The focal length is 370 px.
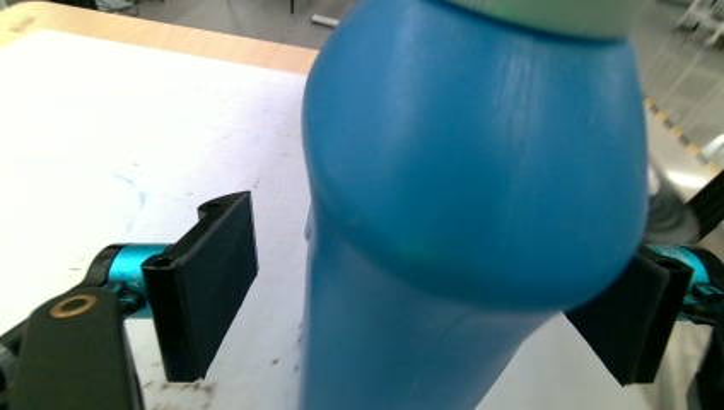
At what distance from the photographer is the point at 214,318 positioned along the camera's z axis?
0.274 feet

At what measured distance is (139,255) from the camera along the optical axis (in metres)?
0.080

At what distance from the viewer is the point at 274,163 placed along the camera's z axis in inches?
11.42

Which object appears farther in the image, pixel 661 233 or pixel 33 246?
pixel 661 233

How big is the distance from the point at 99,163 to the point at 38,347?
25.1 cm

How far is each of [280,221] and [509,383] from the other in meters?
0.165

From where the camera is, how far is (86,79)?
329 mm

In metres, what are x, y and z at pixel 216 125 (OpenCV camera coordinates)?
(-0.124, -0.067, 0.312)

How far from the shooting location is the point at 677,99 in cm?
223.2

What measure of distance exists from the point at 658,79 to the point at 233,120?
10.007 ft

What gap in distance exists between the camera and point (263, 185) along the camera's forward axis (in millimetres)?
270

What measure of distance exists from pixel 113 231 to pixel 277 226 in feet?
0.314

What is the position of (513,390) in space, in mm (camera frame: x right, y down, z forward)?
(79, 97, 193)

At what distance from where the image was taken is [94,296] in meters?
0.063

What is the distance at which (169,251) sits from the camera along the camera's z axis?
0.076 metres

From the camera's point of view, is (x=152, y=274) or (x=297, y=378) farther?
(x=297, y=378)

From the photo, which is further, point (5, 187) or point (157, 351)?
point (5, 187)

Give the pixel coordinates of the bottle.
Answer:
(468, 212)
